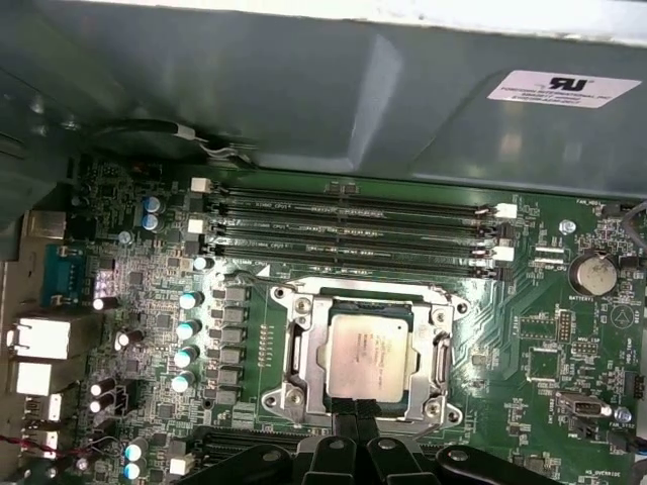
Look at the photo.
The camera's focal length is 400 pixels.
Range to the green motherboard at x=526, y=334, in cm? about 21 centimeters
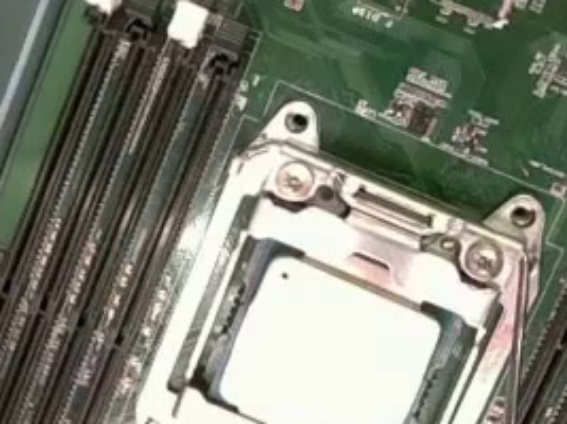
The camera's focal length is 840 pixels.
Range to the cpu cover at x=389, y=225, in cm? about 19 centimeters
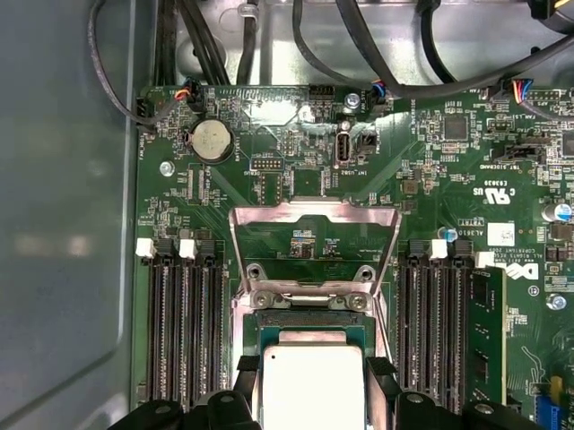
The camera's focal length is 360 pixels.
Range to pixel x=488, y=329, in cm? about 15 centimeters
